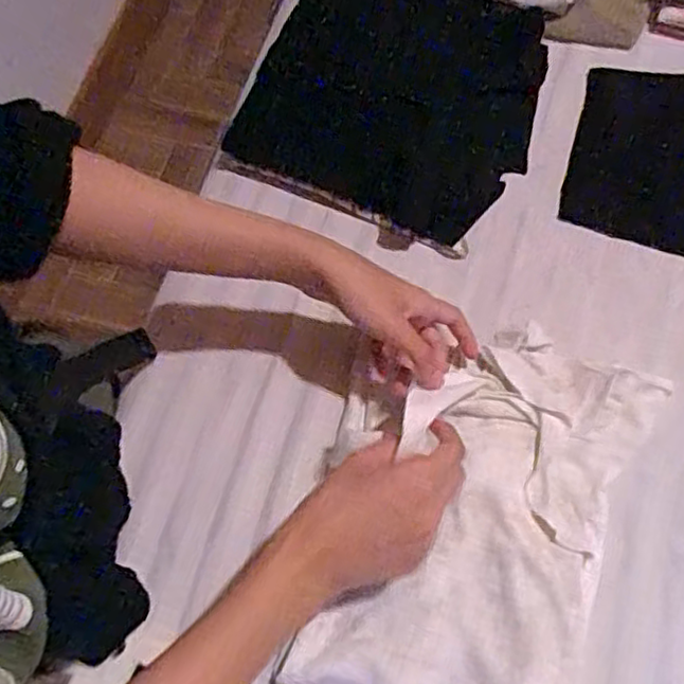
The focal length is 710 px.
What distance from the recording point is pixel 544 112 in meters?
0.615

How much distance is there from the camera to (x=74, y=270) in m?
0.442

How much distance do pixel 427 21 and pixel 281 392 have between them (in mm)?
374

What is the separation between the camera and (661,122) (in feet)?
1.942

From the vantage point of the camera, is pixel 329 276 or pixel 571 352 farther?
pixel 571 352

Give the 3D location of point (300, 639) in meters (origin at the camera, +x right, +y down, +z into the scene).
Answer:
(-0.025, 0.195, 0.482)

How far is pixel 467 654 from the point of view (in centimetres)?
46.3

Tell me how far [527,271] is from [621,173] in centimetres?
12.7

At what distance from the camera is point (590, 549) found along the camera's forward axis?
1.601 feet

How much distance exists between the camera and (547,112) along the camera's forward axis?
615mm

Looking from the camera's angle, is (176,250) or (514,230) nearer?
(176,250)

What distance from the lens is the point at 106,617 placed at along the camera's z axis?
47.9cm

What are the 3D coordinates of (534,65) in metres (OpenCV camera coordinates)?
(0.178, -0.255, 0.620)

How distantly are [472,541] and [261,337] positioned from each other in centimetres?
23.0

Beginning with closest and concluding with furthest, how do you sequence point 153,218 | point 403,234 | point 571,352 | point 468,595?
point 153,218 < point 468,595 < point 571,352 < point 403,234

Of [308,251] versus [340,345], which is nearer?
[308,251]

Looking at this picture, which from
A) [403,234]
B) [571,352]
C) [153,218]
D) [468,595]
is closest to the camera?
[153,218]

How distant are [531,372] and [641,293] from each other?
0.398 ft

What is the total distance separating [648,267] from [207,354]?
36.7 centimetres

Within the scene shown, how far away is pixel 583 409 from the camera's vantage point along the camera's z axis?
1.654 feet

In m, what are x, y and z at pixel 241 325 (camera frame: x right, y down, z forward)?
(-0.078, -0.015, 0.585)

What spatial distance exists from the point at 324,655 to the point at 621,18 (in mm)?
590

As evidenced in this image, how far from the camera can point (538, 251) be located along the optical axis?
577 millimetres
